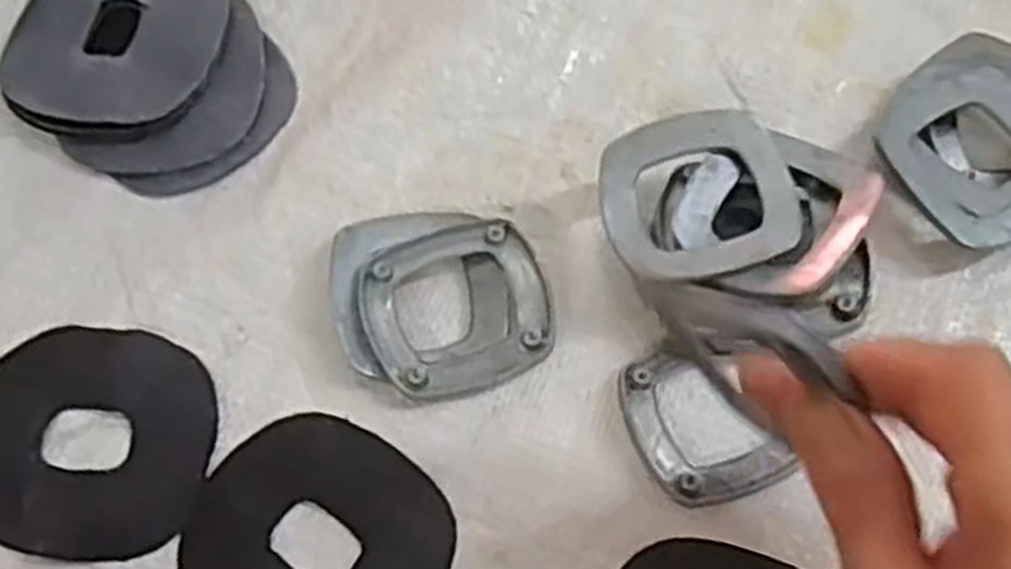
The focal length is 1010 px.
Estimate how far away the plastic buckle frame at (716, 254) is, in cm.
32.9
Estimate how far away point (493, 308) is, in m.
0.336
